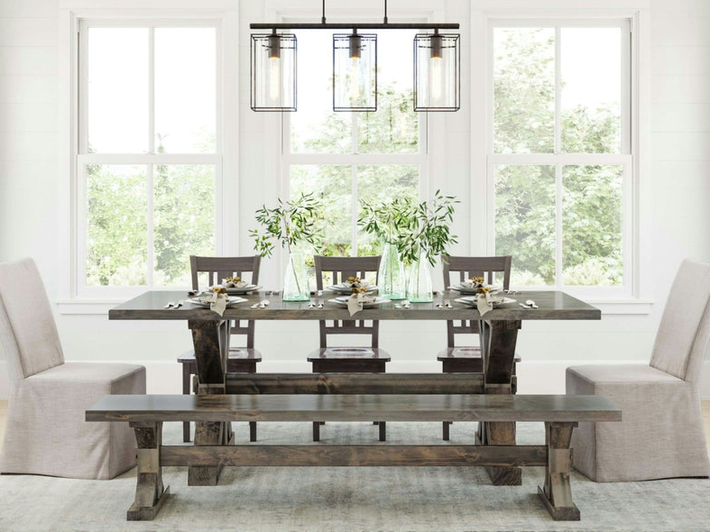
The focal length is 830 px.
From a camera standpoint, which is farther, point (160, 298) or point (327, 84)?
point (327, 84)

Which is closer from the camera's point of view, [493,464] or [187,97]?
[493,464]

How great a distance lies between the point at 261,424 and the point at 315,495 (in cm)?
143

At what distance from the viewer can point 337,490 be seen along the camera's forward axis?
3.58 meters

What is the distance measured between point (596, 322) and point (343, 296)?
229 centimetres

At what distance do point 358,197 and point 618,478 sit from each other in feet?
8.47

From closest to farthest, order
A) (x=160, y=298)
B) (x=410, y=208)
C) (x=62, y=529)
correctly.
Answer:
1. (x=62, y=529)
2. (x=160, y=298)
3. (x=410, y=208)

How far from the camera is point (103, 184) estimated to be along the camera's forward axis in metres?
5.52

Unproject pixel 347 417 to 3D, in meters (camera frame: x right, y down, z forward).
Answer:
(-0.03, 0.58, 3.18)

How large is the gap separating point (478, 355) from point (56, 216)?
2968mm

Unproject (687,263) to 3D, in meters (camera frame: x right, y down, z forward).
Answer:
(1.57, -0.01, 3.90)

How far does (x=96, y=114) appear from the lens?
5529 mm

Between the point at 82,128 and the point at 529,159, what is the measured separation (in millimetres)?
2983

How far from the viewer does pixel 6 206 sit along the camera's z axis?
18.1ft

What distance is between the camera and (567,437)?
3.28m

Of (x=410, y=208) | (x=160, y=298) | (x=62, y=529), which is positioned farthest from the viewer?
(x=410, y=208)

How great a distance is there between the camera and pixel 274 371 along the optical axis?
553cm

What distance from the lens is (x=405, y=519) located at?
3.22 metres

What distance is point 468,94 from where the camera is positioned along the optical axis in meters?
5.45

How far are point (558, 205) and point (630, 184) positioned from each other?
1.59ft

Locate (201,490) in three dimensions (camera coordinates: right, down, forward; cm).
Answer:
(-67, 97, 359)

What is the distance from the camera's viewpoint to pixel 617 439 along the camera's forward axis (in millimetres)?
3666

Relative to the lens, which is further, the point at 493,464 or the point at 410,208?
the point at 410,208
